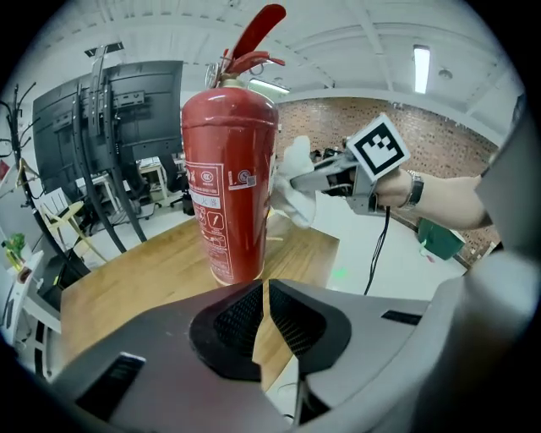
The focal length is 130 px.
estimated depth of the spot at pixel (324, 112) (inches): 105.8
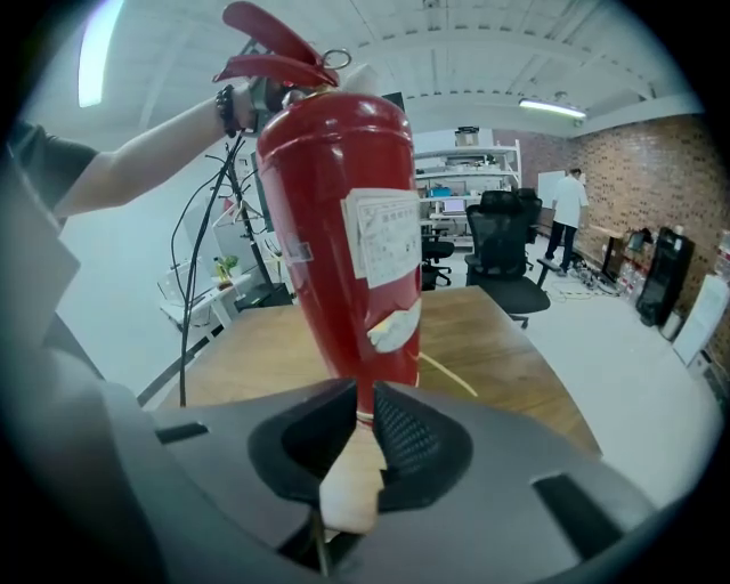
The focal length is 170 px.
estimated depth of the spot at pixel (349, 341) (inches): 5.4
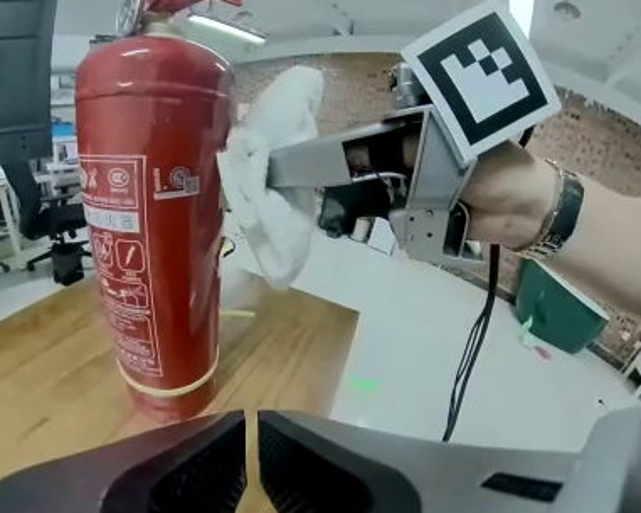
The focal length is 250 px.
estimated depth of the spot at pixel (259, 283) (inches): 23.7
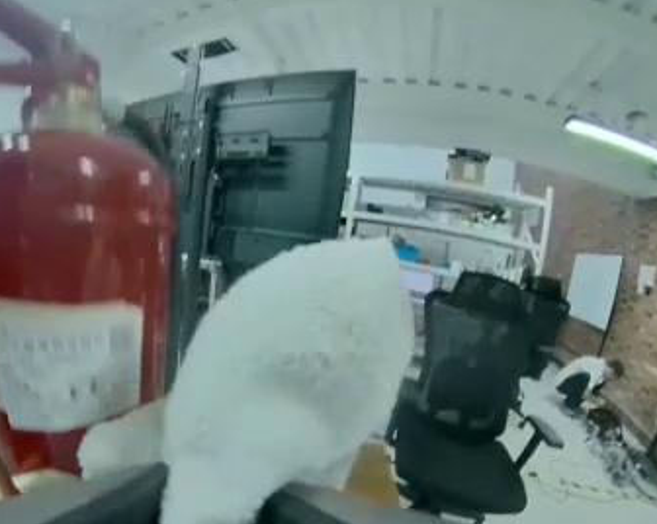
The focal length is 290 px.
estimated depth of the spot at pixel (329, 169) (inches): 38.6
